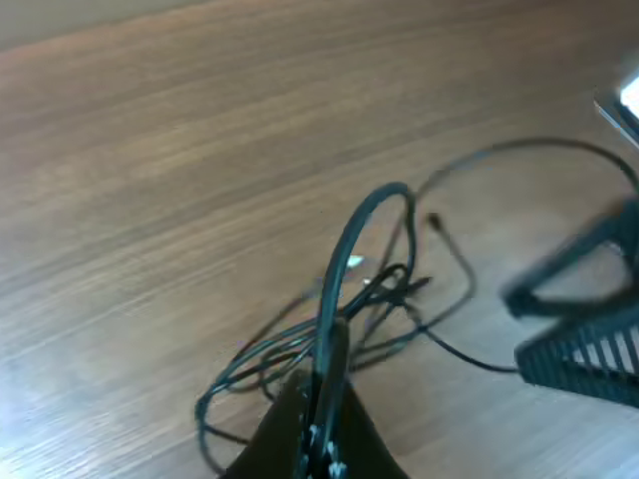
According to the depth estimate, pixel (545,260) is 38 cm from the camera.
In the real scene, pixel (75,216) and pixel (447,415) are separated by 33 cm, point to point.
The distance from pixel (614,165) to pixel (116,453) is 51 cm.
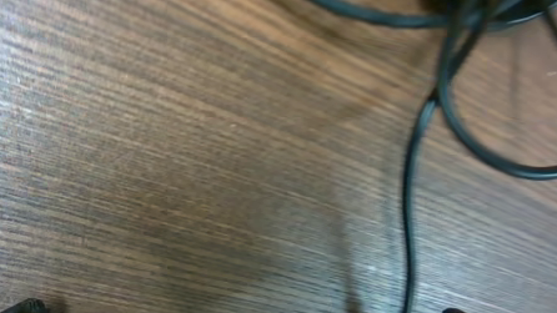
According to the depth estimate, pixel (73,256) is 10 cm from the camera.
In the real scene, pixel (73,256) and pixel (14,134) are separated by 3 cm, point to point.
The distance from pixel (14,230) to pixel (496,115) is 17 cm.
